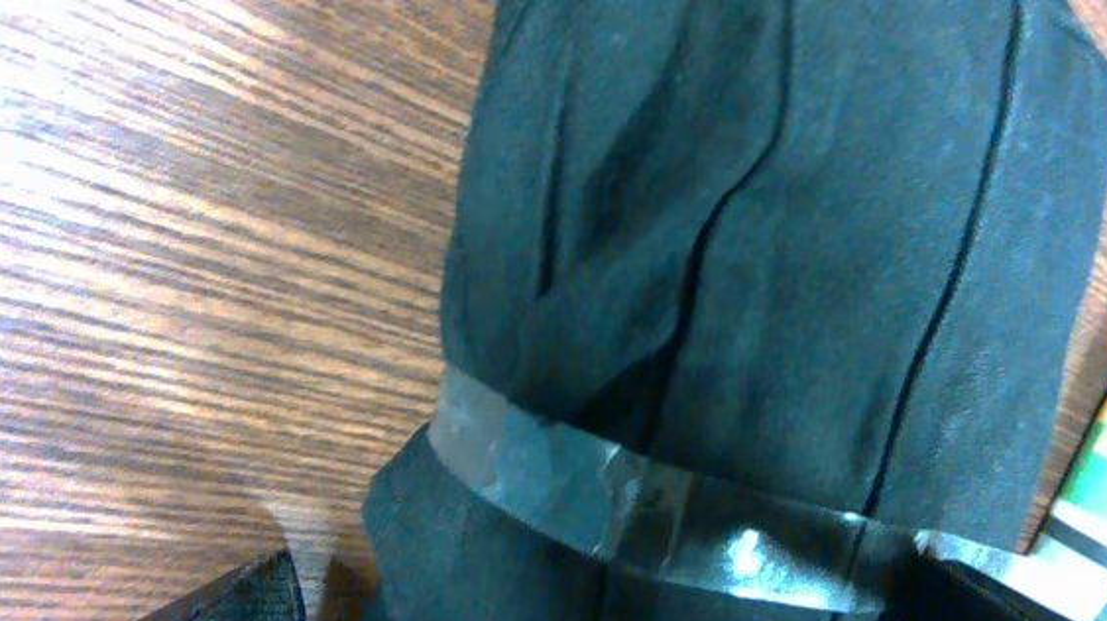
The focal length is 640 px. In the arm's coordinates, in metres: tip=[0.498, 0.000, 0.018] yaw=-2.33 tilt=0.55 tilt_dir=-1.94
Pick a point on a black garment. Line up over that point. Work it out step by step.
Black garment: at (787, 183)
Going straight down, the gripper lands at: (620, 585)
Gap right in the image ≈ 0.021 m
Gap up in the image ≈ 0.057 m
Image right, in the arm's axes = (cos(yaw), sin(yaw)) = (cos(-2.33), sin(-2.33)) = (-0.688, -0.725)
Image up, in the arm's axes = (-sin(yaw), cos(yaw)) = (0.725, -0.688)
Move = gap right × image right + gap up × image up = 0.021 × (-0.688, -0.725) + 0.057 × (0.725, -0.688) = (0.027, -0.054) m
Target = tip + move = (0.498, 0.000) + (0.027, -0.054) = (0.525, -0.054) m
Length of the move = √(0.027² + (-0.054)²) = 0.060 m
Lined up already (within 0.02 m)? 0.060 ≥ 0.02, so no
